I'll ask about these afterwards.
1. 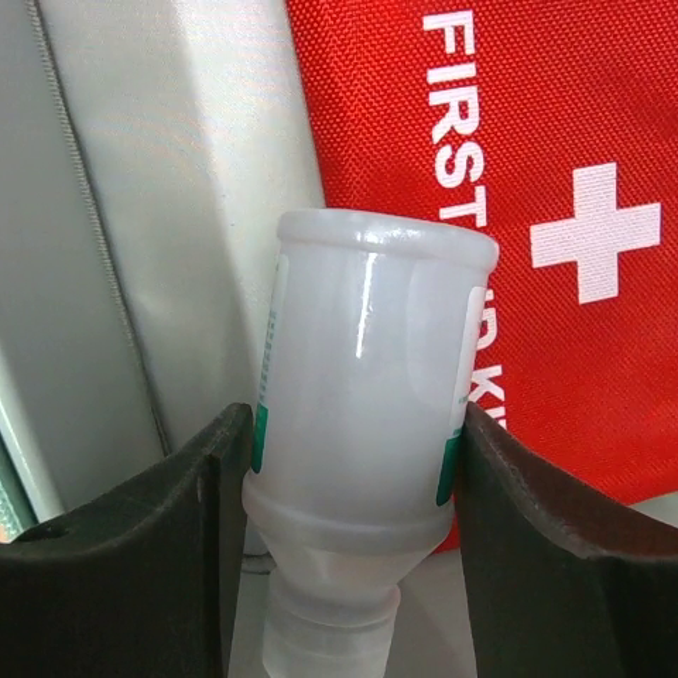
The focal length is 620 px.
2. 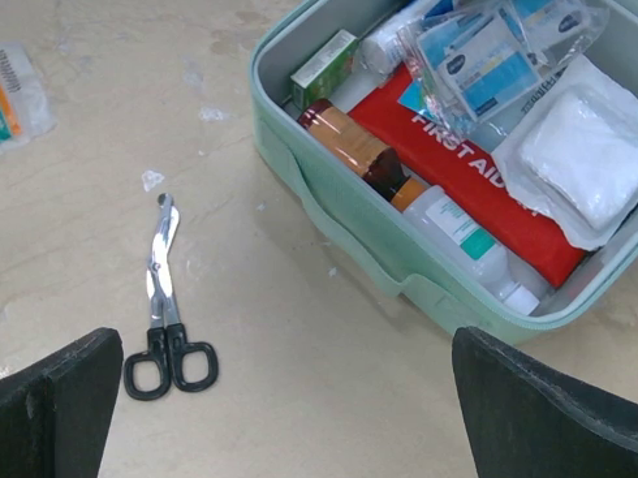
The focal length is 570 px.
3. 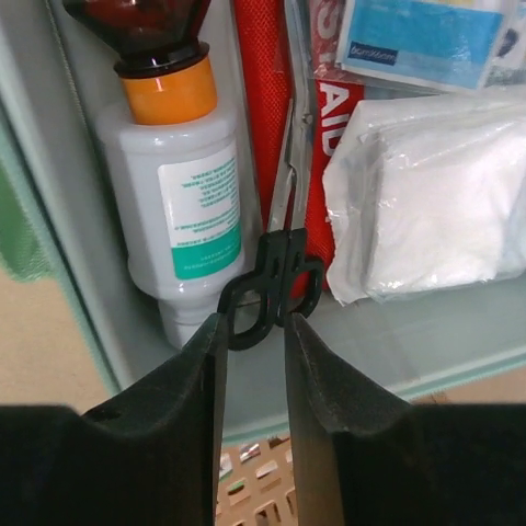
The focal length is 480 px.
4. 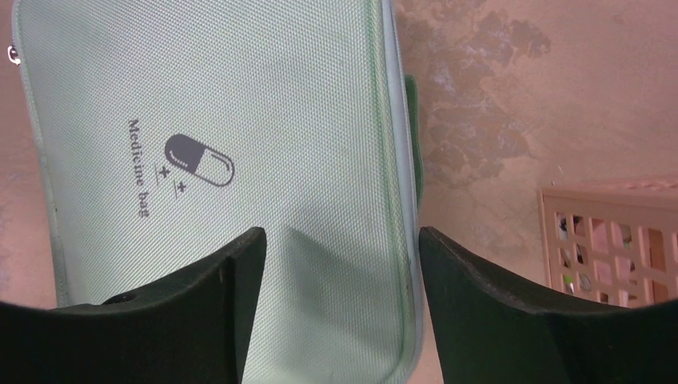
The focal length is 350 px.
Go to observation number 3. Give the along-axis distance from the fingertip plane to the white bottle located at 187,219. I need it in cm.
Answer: 2.9
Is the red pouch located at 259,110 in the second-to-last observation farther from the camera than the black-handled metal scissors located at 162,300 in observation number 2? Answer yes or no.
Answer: No.
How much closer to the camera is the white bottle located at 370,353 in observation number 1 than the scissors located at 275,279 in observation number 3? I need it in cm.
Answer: 8.3
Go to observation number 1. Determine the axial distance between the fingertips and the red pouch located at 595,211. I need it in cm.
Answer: 4.4
